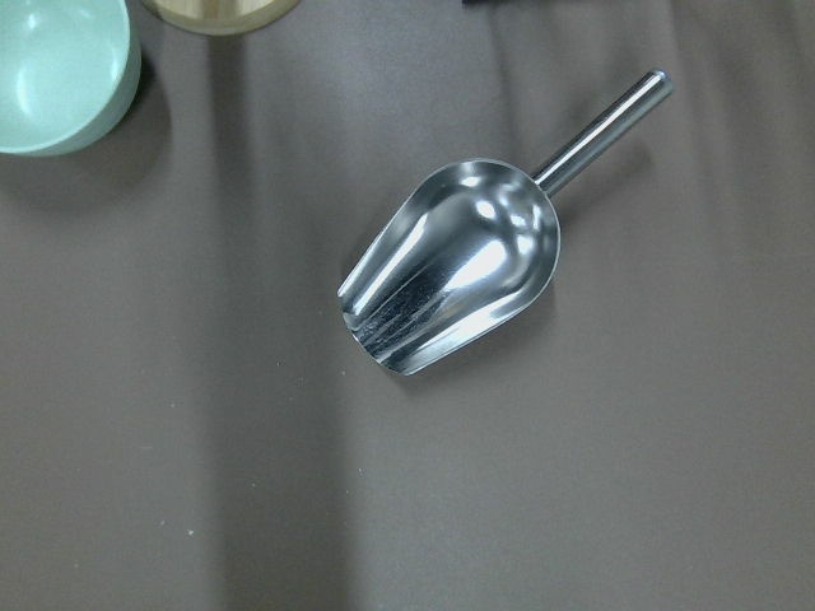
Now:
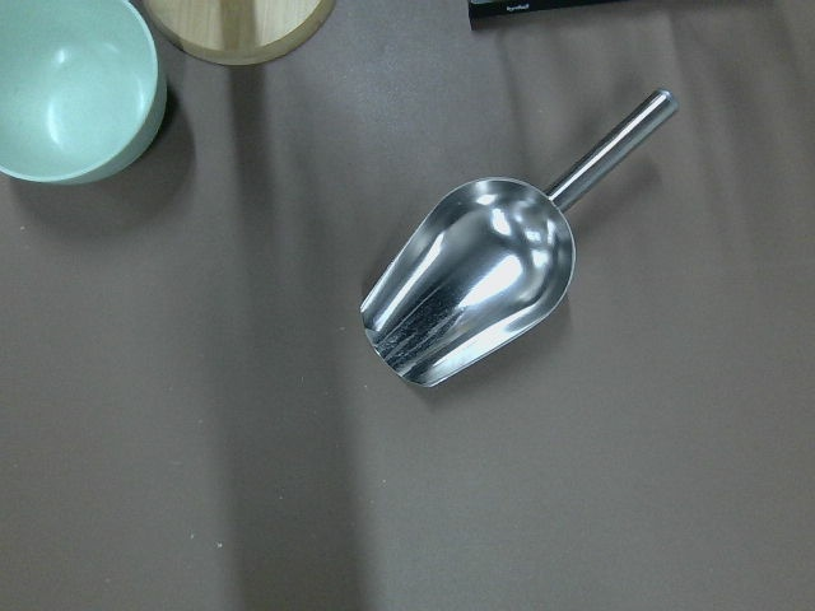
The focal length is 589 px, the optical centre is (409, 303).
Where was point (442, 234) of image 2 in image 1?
[424, 217]
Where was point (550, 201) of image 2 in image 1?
[536, 185]
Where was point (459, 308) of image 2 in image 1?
[440, 294]
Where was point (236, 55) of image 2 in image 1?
[215, 24]
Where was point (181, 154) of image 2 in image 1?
[156, 127]
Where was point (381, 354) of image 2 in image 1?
[359, 340]
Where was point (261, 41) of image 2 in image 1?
[242, 9]
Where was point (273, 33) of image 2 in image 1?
[254, 2]
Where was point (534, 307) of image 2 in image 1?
[517, 294]
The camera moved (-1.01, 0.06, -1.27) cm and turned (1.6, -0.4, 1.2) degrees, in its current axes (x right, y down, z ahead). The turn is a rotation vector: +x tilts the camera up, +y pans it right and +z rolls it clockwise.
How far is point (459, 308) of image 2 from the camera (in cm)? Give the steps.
Match in image 1: (440, 294)
Lens distortion: small
Without the rotation = (440, 294) rotated by (-1.6, 0.4, -1.2) degrees = (444, 310)
Shift in x = 444 − 459 = -15 px
Pixels from centre = 444 − 409 = 35 px
Depth = (focal length × move right − pixels from centre × move ahead) / shift = (589 × (-1.01) − 35 × (-1.27)) / (-15) = (-594.89 − (-44.45)) / (-15) = -550.44 / (-15) = 36.7 cm
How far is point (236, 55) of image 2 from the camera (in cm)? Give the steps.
Match in image 1: (215, 24)
Lens distortion: small
Without the rotation = (215, 24) rotated by (-1.6, 0.4, -1.2) degrees = (216, 48)
Shift in x = 216 − 236 = -20 px
Pixels from centre = 216 − 409 = -193 px
Depth = (focal length × move right − pixels from centre × move ahead) / shift = (589 × (-1.01) − (-193) × (-1.27)) / (-20) = (-594.89 − 245.11) / (-20) = -840 / (-20) = 42.0 cm
